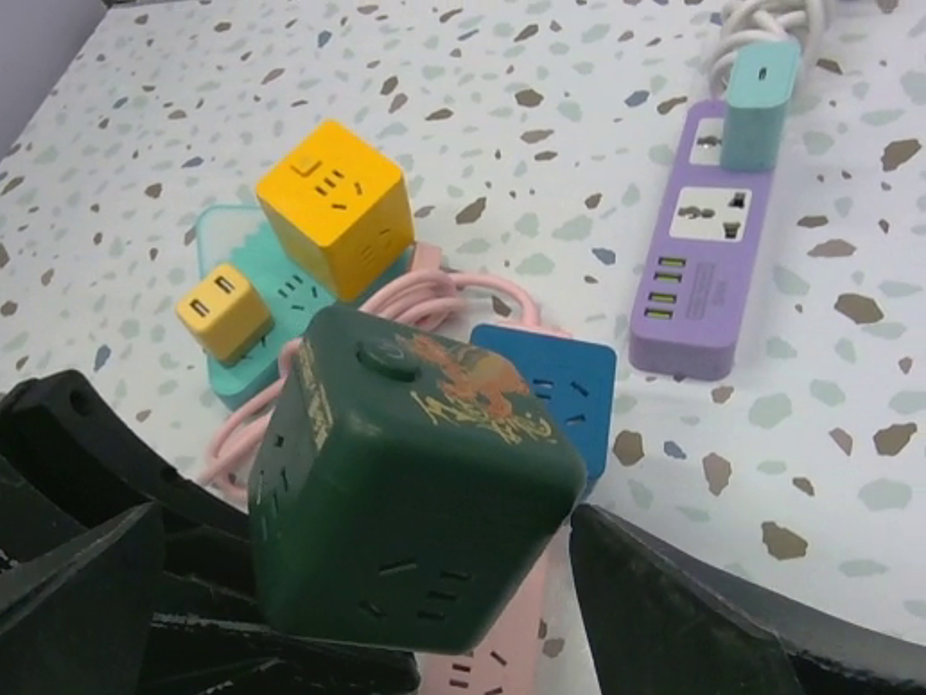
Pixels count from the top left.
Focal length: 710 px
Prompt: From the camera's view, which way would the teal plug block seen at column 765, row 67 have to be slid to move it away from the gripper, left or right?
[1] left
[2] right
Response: 2

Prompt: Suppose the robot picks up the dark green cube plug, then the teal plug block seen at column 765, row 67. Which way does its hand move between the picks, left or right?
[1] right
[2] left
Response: 1

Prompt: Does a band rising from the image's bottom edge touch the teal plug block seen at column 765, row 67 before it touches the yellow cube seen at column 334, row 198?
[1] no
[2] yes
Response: 1

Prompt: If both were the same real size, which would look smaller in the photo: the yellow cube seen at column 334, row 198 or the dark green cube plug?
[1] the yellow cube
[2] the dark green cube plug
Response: 1

